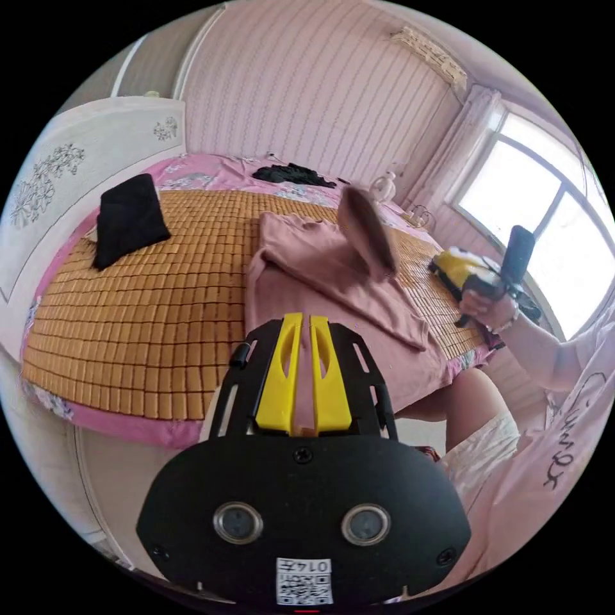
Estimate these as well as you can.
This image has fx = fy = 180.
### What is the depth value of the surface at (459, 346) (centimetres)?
64.2

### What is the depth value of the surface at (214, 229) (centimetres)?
57.4

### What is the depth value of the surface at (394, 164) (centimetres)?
194.0

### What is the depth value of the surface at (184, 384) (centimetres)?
28.1

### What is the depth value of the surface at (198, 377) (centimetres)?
29.8

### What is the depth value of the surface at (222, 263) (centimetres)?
48.4

